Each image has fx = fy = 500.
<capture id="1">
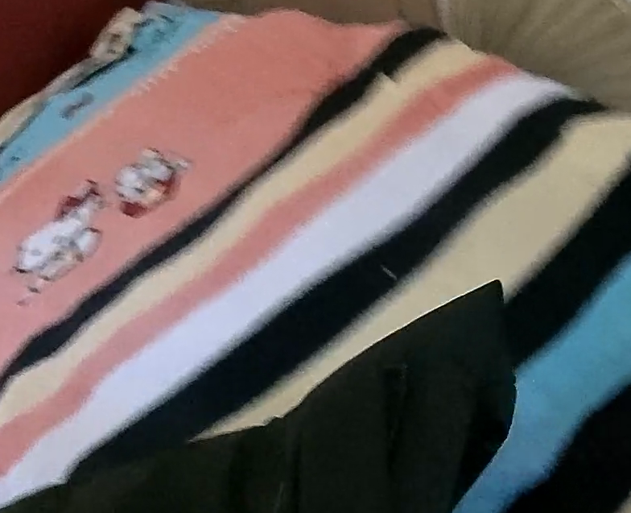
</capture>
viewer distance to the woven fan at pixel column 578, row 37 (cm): 32.4
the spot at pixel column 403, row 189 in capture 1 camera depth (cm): 29.1
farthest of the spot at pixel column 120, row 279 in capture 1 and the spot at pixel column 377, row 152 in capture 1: spot at pixel column 120, row 279 in capture 1
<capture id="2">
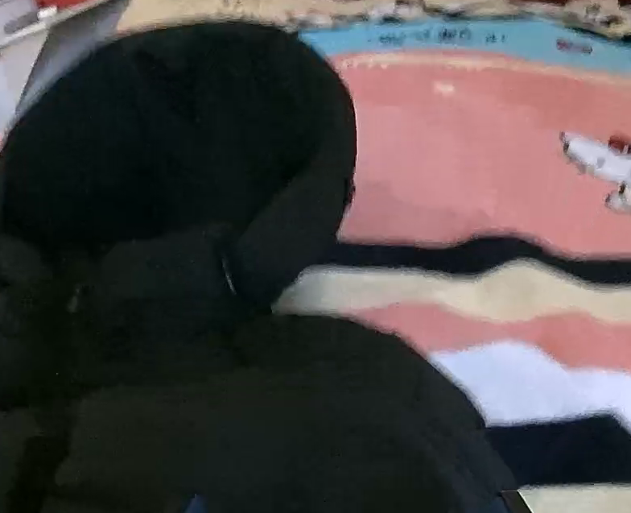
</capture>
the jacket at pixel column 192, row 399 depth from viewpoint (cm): 18.6
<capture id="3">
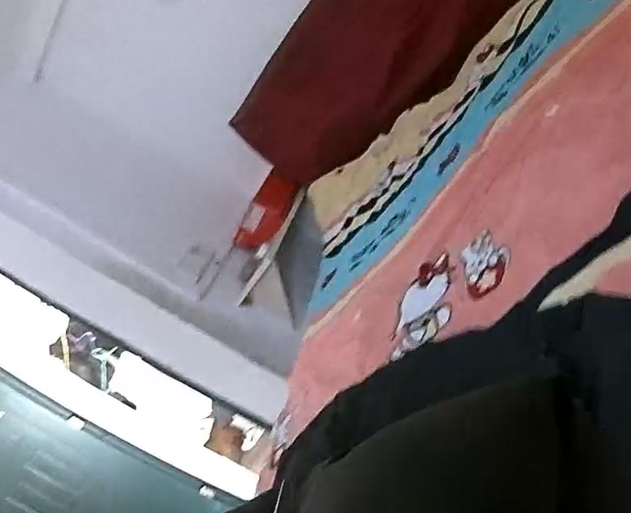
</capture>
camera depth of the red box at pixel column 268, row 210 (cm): 174.2
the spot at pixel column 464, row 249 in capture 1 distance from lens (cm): 24.2
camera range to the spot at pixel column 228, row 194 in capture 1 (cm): 40.5
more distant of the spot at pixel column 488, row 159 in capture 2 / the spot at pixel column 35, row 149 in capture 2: spot at pixel column 488, row 159 in capture 2
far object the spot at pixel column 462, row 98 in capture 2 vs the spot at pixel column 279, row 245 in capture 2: spot at pixel column 462, row 98 in capture 2
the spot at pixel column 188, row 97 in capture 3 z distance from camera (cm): 188.5
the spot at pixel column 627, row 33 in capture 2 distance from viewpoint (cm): 88.5
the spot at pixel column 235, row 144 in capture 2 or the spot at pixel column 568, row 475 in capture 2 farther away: spot at pixel column 235, row 144 in capture 2
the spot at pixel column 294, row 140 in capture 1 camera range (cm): 39.3
